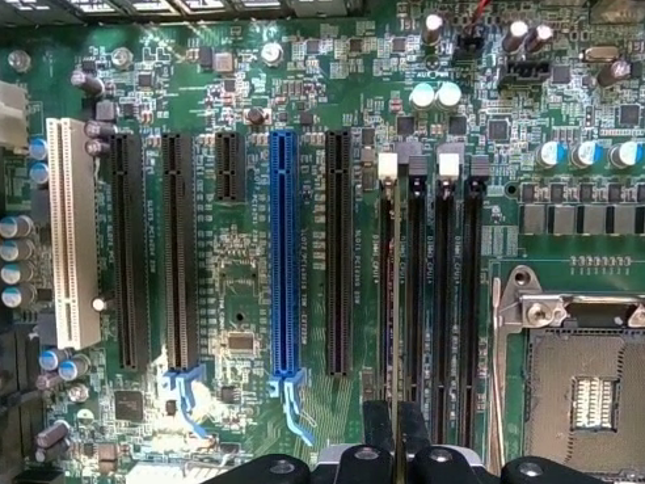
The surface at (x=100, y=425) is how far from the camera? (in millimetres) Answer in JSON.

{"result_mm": 211}

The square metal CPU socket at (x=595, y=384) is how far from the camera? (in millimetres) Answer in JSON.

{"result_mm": 183}

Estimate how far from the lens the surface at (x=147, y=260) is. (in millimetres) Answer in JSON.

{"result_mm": 203}

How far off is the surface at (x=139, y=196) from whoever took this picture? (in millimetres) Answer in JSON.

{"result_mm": 200}

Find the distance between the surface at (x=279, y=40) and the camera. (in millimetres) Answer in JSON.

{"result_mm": 194}

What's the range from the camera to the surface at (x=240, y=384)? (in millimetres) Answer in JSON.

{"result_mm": 202}

